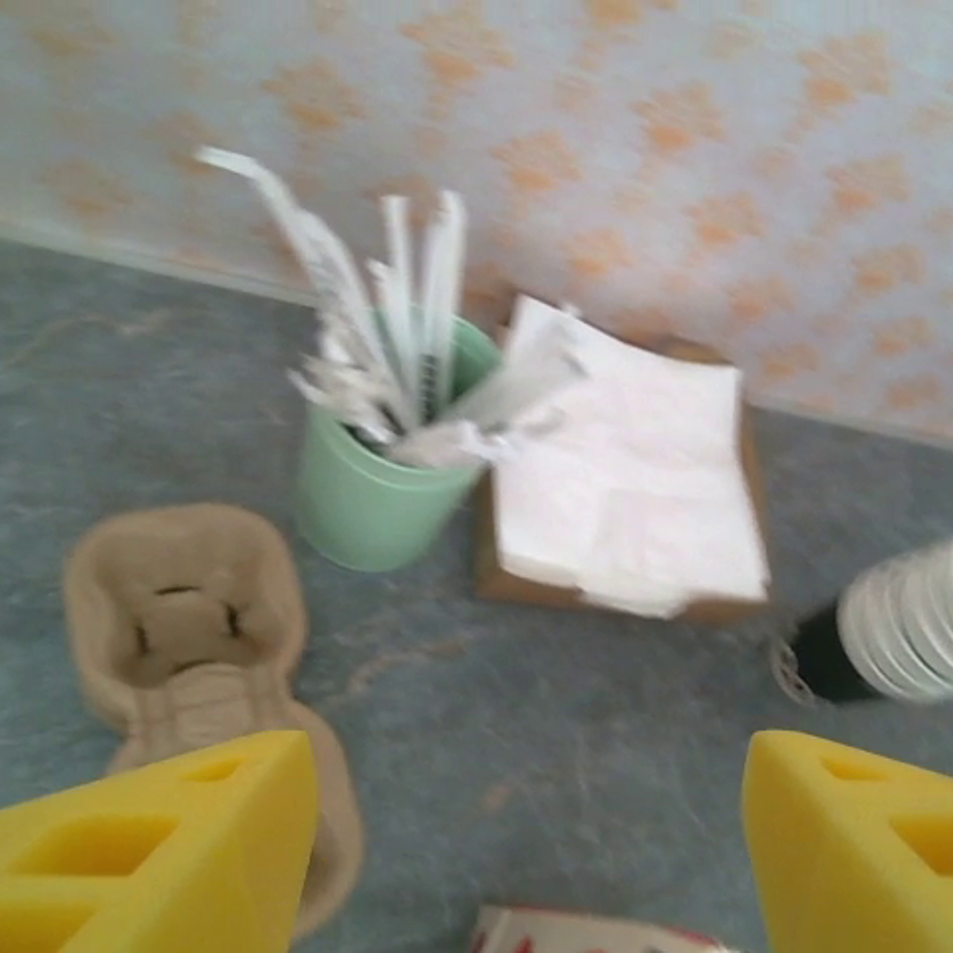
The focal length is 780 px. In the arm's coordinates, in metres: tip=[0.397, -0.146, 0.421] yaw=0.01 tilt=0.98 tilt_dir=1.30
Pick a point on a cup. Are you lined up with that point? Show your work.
Cup: at (372, 515)
Spot straight below the gripper: (254, 854)
Error right in the picture ≈ 0.032 m
Error up in the picture ≈ 0.172 m
Picture right, in the arm's axes = (cos(yaw), sin(yaw)) = (cos(0.01), sin(0.01)) = (1.000, 0.010)
Picture up, in the arm's axes = (-sin(yaw), cos(yaw)) = (-0.010, 1.000)
Move = error right · picture right + error up · picture up = 0.032 · (1.000, 0.010) + 0.172 · (-0.010, 1.000) = (0.030, 0.172) m
Target = tip + move = (0.397, -0.146) + (0.030, 0.172) = (0.427, 0.026) m
Length of the move = √(0.030² + 0.172²) = 0.175 m
Lined up (within 0.02 m)? 0.175 ≥ 0.02, so no
